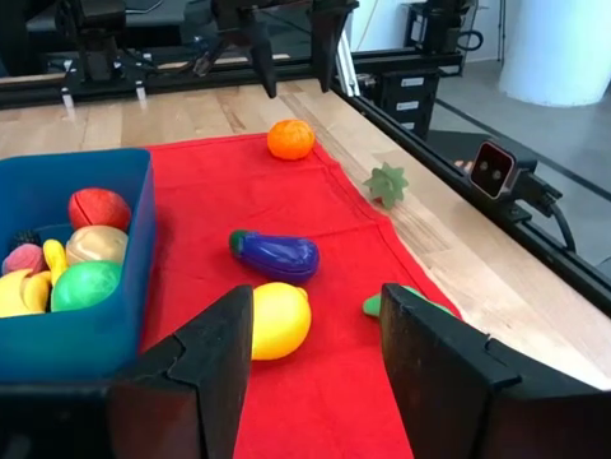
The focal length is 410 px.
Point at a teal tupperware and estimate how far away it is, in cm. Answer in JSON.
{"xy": [10, 351], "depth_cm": 20.9}
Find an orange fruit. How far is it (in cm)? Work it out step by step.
Location: (289, 138)
Edge pixels: (266, 139), (315, 139)
Span in the image = 315 - 266 = 49 px
Physical span ≈ 5.4 cm
Distance = focal length · physical span / span in the image = 410 · 5.4 / 49 = 45.2 cm
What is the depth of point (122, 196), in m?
0.36
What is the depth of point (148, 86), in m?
0.66
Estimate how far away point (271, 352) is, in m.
0.23
